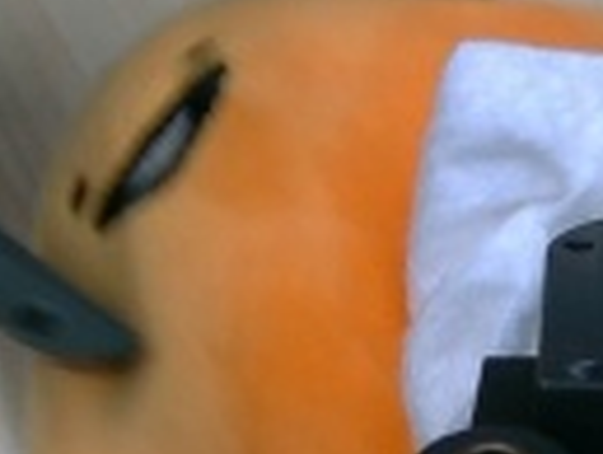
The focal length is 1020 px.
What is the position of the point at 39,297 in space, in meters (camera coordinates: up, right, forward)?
(-0.008, -0.029, 0.129)

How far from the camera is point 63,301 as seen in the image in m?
0.130

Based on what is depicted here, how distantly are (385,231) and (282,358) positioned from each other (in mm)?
19

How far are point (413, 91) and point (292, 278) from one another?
32 mm

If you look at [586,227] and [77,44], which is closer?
[586,227]

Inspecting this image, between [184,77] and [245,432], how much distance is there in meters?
0.062

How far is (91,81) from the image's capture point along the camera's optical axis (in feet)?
0.904

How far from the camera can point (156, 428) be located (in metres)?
0.113

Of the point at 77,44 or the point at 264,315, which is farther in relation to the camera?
the point at 77,44

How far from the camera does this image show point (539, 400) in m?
0.071

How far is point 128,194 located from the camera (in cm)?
14.6

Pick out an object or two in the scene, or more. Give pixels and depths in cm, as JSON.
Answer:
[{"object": "crumpled white tissue", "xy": [567, 166], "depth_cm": 10.6}]

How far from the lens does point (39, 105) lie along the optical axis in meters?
0.272

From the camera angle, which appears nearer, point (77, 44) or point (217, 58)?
point (217, 58)

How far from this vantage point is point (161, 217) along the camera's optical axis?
14.2 cm

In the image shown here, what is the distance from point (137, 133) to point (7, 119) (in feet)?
0.427

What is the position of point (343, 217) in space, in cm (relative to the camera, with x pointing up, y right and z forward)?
(0.1, 0.5, 11.4)

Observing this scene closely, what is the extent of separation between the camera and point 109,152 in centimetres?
15.2
